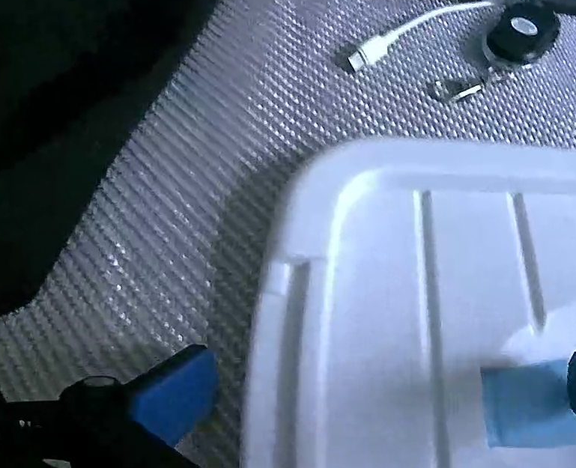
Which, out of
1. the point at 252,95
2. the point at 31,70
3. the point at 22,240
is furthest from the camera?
the point at 252,95

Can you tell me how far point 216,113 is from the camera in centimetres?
22.2

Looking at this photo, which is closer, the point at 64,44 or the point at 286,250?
the point at 286,250

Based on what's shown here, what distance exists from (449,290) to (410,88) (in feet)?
0.34

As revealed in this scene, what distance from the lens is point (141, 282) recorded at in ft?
0.59

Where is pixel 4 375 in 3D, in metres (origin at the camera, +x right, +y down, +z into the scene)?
(-0.093, 0.045, 0.161)

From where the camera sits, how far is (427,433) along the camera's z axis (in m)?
0.14

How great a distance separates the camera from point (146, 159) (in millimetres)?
208

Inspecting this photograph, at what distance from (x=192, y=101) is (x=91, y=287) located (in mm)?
90

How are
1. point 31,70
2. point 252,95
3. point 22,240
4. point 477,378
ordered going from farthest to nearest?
point 252,95 > point 31,70 > point 22,240 > point 477,378

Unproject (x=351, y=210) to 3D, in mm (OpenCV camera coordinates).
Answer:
(20, -8, 176)

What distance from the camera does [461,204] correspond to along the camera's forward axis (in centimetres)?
17.9

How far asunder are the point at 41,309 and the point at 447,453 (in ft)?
0.44

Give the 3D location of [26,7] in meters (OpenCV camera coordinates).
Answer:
(-0.116, -0.094, 0.208)

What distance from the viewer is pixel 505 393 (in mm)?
142

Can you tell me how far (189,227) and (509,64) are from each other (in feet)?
0.52

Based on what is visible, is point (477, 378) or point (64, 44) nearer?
point (477, 378)

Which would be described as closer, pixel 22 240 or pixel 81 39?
pixel 22 240

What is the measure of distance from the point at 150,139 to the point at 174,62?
0.116ft

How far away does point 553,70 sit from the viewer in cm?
23.9

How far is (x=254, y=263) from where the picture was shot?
0.602ft

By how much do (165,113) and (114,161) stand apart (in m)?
0.03

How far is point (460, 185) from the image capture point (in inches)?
7.16
